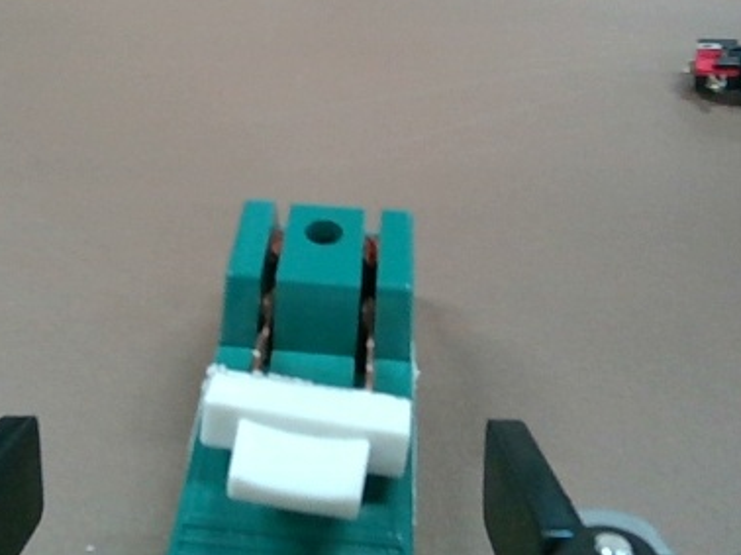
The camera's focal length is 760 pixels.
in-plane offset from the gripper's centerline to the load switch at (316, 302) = right: 1.2cm and up: 3.5cm
